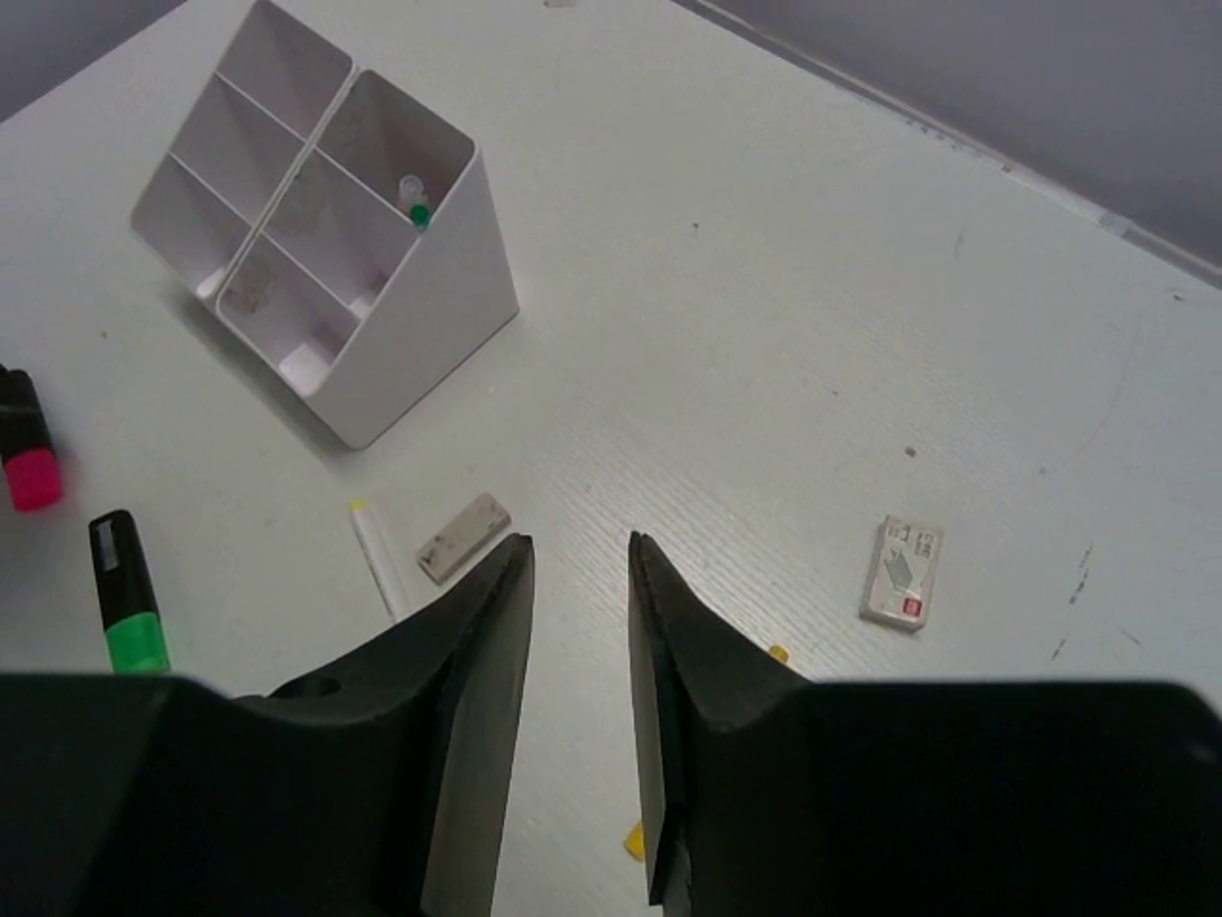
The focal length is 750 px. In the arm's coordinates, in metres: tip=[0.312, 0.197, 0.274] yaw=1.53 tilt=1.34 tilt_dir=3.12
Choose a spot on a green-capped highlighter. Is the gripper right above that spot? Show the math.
Green-capped highlighter: at (121, 572)
Going straight down, the gripper lands at: (634, 725)
Offset right in the image ≈ -0.290 m
Offset up in the image ≈ 0.078 m
Image right, in the arm's axes = (cos(yaw), sin(yaw)) = (cos(1.53), sin(1.53)) = (0.041, 0.999)
Image up, in the arm's axes = (-sin(yaw), cos(yaw)) = (-0.999, 0.041)
Move = offset right × image right + offset up × image up = -0.290 × (0.041, 0.999) + 0.078 × (-0.999, 0.041) = (-0.090, -0.287) m
New position = tip + move = (0.312, 0.197) + (-0.090, -0.287) = (0.222, -0.090) m
Length of the move = √((-0.090)² + (-0.287)²) = 0.301 m
Lined up (within 0.02 m)? 0.301 ≥ 0.02, so no
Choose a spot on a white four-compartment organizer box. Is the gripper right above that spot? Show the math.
White four-compartment organizer box: at (358, 287)
Going straight down, the gripper lands at: (634, 725)
Offset right in the image ≈ -0.181 m
Offset up in the image ≈ 0.272 m
Image right, in the arm's axes = (cos(yaw), sin(yaw)) = (cos(1.53), sin(1.53)) = (0.041, 0.999)
Image up, in the arm's axes = (-sin(yaw), cos(yaw)) = (-0.999, 0.041)
Move = offset right × image right + offset up × image up = -0.181 × (0.041, 0.999) + 0.272 × (-0.999, 0.041) = (-0.279, -0.170) m
New position = tip + move = (0.312, 0.197) + (-0.279, -0.170) = (0.033, 0.027) m
Length of the move = √((-0.279)² + (-0.170)²) = 0.327 m
Lined up (within 0.02 m)? 0.327 ≥ 0.02, so no
